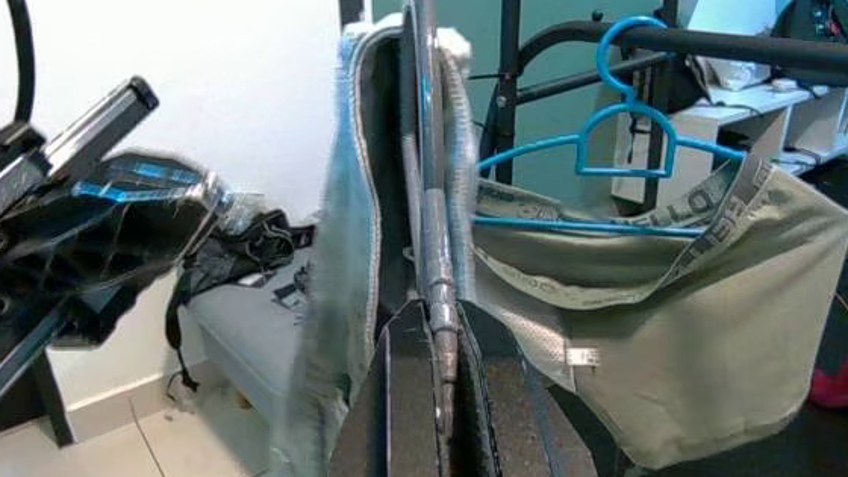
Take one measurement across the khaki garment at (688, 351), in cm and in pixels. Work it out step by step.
Real span ≈ 19.5 cm
Opposite edges: (653, 214), (715, 451)
Apparent span = √((715 - 653)² + (451 - 214)²) = 245 px
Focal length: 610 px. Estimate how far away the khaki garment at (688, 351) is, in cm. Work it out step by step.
Depth = focal length × real span / apparent span = 610 × 19.5 / 245 = 48.6 cm
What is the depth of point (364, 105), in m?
0.12
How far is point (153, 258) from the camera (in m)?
0.16
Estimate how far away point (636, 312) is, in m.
0.51
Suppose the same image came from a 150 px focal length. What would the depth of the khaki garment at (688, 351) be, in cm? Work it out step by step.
Depth = focal length × real span / apparent span = 150 × 19.5 / 245 = 11.9 cm
